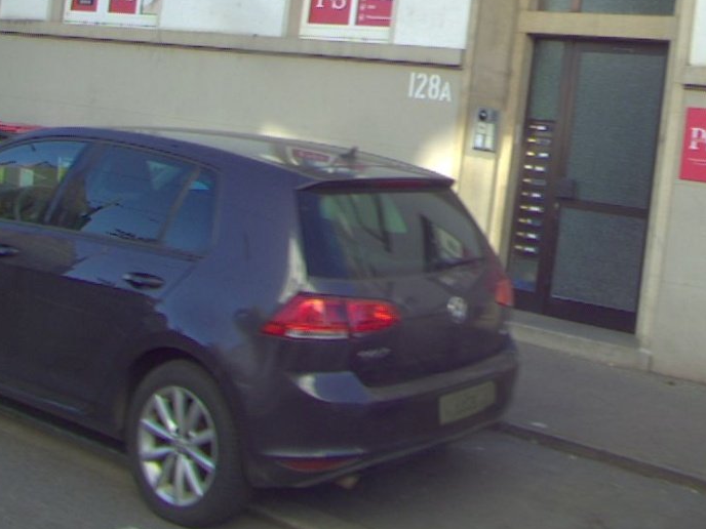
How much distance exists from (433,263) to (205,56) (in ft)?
20.3

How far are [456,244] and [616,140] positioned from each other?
3.89 m

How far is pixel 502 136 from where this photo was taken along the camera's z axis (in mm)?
8363

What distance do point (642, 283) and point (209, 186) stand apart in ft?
14.4

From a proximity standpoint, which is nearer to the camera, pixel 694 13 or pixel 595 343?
pixel 694 13

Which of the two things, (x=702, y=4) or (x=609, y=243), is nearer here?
(x=702, y=4)

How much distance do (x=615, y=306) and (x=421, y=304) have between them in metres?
4.20

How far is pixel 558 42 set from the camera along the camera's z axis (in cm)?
822

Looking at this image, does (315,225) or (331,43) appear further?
(331,43)

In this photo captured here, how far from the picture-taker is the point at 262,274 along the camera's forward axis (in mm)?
3926

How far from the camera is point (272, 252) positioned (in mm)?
3957

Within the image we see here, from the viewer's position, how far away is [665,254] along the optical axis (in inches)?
279

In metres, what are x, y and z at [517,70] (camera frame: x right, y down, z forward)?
(1.38, -1.56, 8.28)

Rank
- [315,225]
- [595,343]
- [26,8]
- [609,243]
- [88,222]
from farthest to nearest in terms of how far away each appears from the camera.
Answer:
[26,8] > [609,243] > [595,343] > [88,222] > [315,225]

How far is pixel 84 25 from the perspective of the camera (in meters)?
11.4

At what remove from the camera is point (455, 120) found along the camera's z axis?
26.9 ft

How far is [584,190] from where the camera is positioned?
8.07 meters

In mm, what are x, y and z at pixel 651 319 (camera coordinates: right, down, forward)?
(2151, 390, 7165)

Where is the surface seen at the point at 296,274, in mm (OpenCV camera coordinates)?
(-203, 32, 3895)

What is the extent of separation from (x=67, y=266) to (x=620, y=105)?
489cm

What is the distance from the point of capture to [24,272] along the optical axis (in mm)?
4662

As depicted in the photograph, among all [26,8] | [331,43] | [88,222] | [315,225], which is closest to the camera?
[315,225]

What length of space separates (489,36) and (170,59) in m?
3.62
